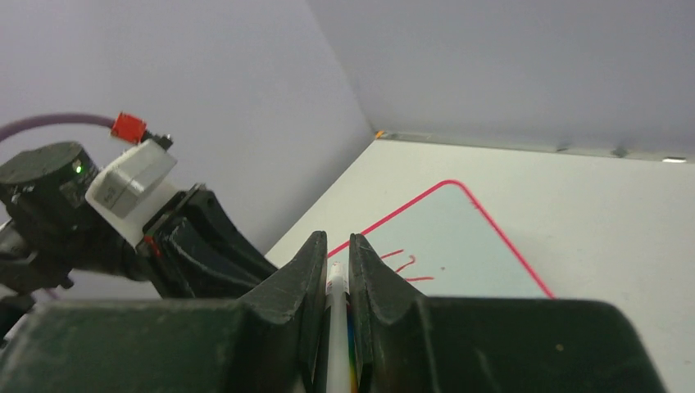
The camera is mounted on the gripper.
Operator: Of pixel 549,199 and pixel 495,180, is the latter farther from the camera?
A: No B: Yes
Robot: B
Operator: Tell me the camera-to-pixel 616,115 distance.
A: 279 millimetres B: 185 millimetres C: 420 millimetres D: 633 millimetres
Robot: D
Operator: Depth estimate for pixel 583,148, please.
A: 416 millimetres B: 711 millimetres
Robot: B
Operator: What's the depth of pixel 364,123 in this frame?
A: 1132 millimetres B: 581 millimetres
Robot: A
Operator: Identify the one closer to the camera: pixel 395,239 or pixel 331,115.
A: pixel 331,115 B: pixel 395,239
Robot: B
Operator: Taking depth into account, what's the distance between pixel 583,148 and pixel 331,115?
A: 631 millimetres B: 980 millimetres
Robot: A
